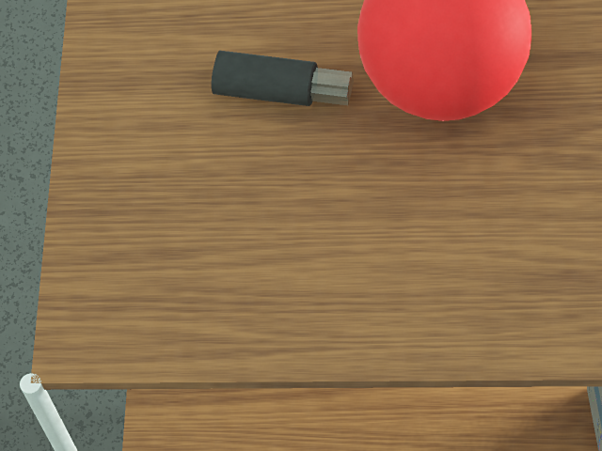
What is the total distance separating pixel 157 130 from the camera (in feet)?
2.831

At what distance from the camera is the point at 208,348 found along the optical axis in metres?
0.818

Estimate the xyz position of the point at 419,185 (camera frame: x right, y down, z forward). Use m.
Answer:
(0.046, -0.016, 0.841)

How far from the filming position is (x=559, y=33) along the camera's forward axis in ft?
2.840

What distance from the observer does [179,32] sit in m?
0.883

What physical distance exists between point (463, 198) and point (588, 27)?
0.300 feet

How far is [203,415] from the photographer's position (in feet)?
3.315

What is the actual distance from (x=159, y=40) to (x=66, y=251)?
10.0 cm

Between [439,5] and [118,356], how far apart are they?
17.9 centimetres

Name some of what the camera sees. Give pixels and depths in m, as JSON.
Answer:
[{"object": "plug", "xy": [278, 80], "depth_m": 0.852}]

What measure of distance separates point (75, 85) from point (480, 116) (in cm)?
16.4

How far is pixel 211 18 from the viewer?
88.4cm

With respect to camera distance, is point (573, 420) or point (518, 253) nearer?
point (518, 253)

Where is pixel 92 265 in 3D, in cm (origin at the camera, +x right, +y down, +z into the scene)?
(-8.1, 1.5, 83.8)

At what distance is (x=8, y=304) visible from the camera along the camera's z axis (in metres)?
1.478

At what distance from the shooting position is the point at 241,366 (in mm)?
813

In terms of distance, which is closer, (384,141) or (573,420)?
(384,141)

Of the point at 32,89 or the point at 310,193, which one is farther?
the point at 32,89
